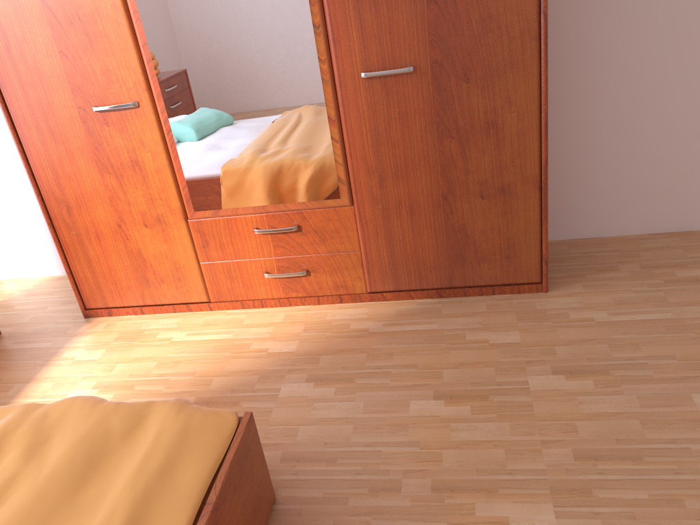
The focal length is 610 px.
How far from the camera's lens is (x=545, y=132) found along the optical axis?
2083 millimetres

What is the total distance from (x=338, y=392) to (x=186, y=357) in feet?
2.23

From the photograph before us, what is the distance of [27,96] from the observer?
229 centimetres

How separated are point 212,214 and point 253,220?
0.17 meters

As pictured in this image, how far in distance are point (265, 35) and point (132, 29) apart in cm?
48

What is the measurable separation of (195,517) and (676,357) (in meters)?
1.52

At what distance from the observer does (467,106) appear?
82.1 inches

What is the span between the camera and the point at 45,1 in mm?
2117

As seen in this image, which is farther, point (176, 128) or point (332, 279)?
point (332, 279)

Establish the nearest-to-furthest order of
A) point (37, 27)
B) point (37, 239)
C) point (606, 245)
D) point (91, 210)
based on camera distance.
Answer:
1. point (37, 27)
2. point (91, 210)
3. point (606, 245)
4. point (37, 239)

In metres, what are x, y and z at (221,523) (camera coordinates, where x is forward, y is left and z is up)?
(1.28, 0.27, -0.55)

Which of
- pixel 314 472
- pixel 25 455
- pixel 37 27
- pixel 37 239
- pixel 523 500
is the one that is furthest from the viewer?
pixel 37 239

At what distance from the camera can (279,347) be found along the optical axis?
7.52 ft

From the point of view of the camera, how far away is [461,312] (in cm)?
232

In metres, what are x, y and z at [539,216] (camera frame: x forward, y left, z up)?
(2.23, -0.70, 0.17)

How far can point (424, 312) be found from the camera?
237cm

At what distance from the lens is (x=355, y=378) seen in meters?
2.05

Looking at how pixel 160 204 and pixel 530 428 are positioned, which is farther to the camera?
pixel 160 204

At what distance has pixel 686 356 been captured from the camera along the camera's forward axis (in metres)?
1.91

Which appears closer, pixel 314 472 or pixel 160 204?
pixel 314 472

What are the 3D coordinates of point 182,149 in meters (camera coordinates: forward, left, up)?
(2.30, 0.64, 0.43)

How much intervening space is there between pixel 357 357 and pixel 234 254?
0.70m

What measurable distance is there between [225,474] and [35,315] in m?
1.94
